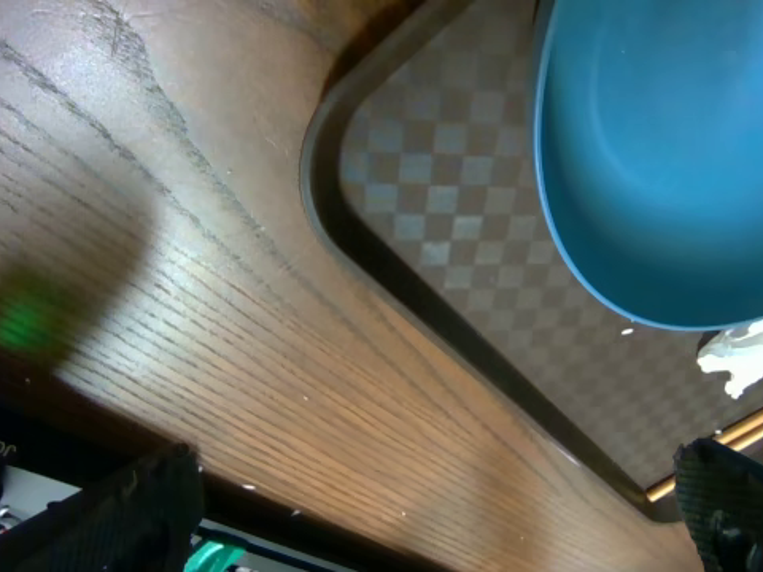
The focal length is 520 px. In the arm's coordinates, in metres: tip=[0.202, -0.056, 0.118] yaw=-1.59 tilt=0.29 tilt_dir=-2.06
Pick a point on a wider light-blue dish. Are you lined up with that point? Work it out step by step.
Wider light-blue dish: pixel (736, 116)
Going straight down, the gripper lands at: (346, 195)
Offset right in the image ≈ 0.166 m
Offset up in the image ≈ 0.022 m
Image right, in the arm's axes = (cos(yaw), sin(yaw)) = (cos(-1.59), sin(-1.59)) = (-0.019, -1.000)
Image up, in the arm's axes = (-sin(yaw), cos(yaw)) = (1.000, -0.019)
Move = offset right · image right + offset up · image up = 0.166 · (-0.019, -1.000) + 0.022 · (1.000, -0.019) = (0.019, -0.166) m
Goal = tip + move = (0.202, -0.056) + (0.019, -0.166) = (0.221, -0.222) m
Distance to move = √(0.019² + (-0.166)²) = 0.167 m
Lined up (within 0.02 m)? 0.167 ≥ 0.02, so no
